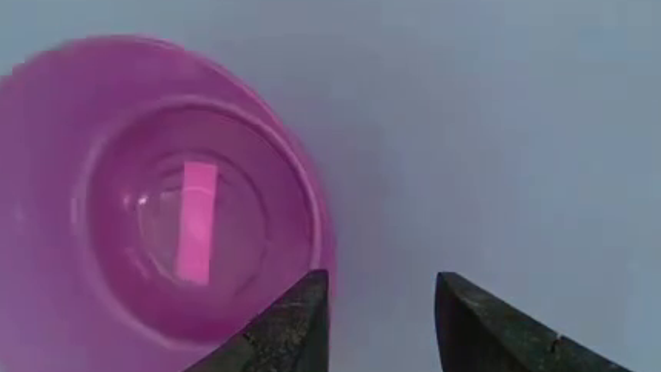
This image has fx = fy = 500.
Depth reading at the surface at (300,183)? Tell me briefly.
Relative to the camera, the surface at (300,183) sits at a depth of 16.6 cm.

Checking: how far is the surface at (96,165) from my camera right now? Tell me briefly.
The estimated depth of the surface at (96,165) from the camera is 17.5 cm.

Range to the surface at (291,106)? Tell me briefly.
In camera coordinates, the surface at (291,106) has a depth of 17.3 cm.

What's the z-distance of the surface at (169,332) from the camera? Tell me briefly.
Relative to the camera, the surface at (169,332) sits at a depth of 17.9 cm.

